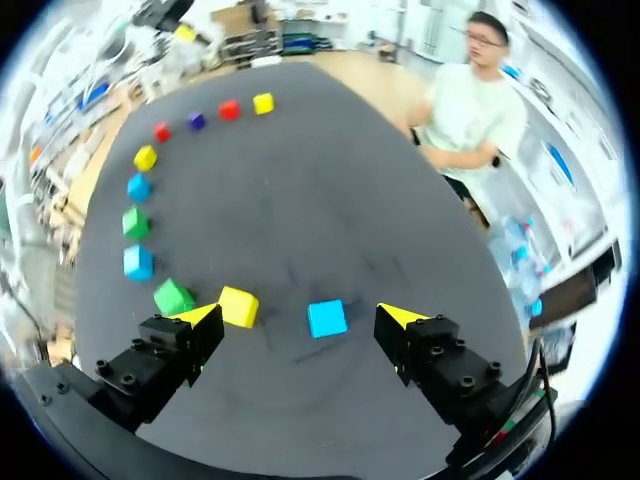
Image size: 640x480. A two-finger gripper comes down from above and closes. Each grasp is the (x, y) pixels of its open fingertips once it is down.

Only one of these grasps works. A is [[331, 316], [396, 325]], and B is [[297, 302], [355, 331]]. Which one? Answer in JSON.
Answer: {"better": "B", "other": "finger_hits_object"}

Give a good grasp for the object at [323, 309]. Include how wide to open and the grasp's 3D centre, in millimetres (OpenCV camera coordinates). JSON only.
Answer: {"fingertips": [[299, 324], [350, 315]], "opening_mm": 52, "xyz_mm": [18, 85, 193]}

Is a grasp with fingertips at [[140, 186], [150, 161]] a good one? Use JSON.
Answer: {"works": false, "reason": "finger_hits_object"}

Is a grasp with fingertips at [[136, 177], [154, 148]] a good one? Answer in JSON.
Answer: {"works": true}

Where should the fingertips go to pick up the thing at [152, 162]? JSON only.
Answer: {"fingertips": [[139, 174], [156, 150]]}

